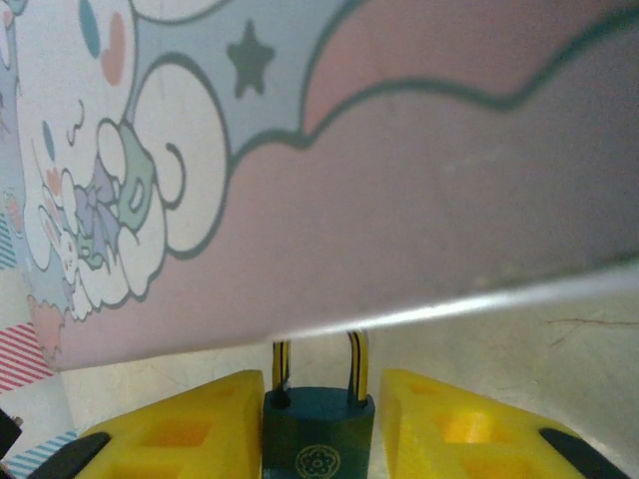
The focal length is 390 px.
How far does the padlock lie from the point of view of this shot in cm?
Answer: 8.1
